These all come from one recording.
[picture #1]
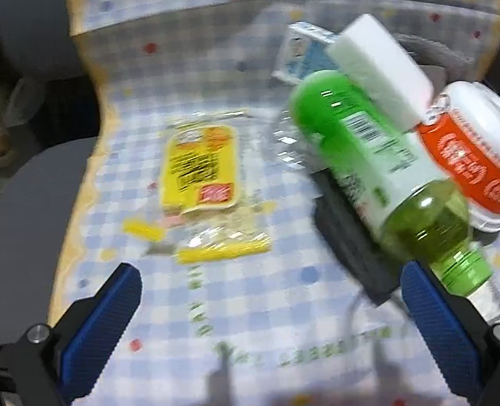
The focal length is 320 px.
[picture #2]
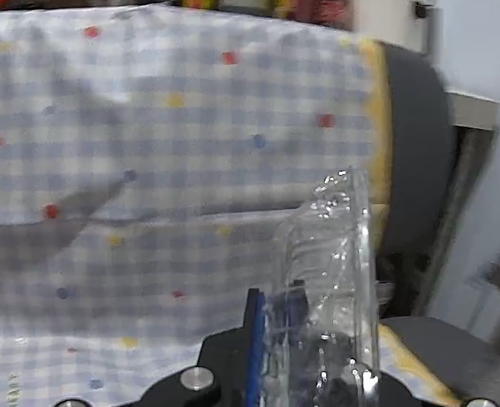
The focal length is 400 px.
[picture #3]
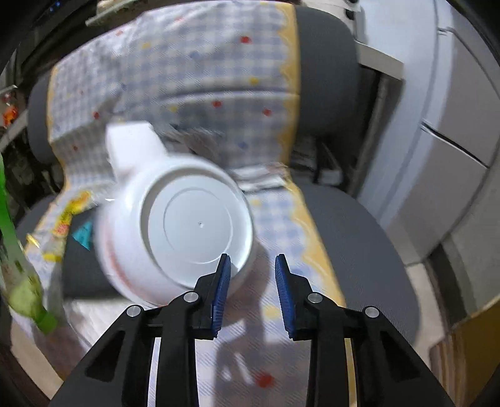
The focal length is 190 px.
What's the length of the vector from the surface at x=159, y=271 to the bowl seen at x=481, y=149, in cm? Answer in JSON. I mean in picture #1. {"value_cm": 27.9}
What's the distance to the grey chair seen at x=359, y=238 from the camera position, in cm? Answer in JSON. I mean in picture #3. {"value_cm": 24.0}
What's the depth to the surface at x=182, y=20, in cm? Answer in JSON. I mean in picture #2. {"value_cm": 38.6}
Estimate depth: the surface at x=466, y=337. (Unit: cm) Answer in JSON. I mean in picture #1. {"value_cm": 6.5}
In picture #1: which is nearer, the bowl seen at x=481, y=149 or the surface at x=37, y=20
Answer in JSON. {"value": "bowl seen at x=481, y=149"}
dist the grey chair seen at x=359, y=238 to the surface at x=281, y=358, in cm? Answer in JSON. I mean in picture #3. {"value_cm": 18.7}
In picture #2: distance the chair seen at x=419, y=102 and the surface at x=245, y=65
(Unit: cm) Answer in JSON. {"value_cm": 23.5}
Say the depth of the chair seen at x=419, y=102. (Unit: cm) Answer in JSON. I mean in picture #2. {"value_cm": 47.8}
